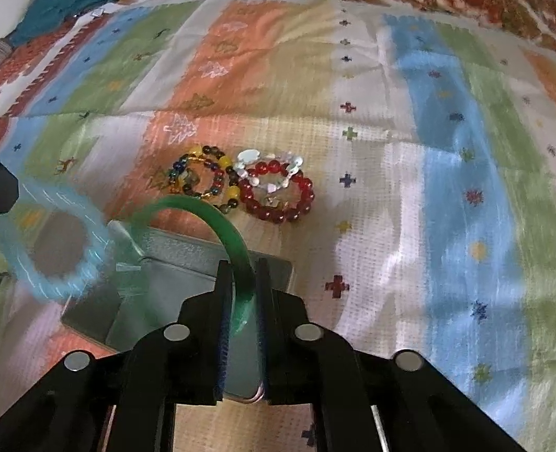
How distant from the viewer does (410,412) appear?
0.05 m

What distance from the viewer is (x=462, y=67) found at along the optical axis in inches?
16.59

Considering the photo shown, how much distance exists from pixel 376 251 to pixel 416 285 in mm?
47

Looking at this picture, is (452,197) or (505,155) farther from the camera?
(505,155)

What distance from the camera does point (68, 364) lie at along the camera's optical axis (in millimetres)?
60

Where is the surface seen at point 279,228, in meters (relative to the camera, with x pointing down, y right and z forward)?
(0.002, 0.001, 0.292)

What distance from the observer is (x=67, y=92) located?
0.41 meters

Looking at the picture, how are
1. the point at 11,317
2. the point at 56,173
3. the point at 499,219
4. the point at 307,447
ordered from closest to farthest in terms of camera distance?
the point at 307,447 < the point at 11,317 < the point at 499,219 < the point at 56,173

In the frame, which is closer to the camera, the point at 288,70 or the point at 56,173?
the point at 56,173

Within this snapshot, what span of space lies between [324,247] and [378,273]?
53 mm

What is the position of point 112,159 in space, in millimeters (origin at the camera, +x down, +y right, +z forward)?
(-74, -192, 332)

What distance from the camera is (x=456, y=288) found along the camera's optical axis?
0.834 feet

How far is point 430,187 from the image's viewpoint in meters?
0.30

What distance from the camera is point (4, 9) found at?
557 millimetres

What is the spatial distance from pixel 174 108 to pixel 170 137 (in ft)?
0.18

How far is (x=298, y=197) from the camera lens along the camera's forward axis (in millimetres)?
305

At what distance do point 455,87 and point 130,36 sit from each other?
580 millimetres
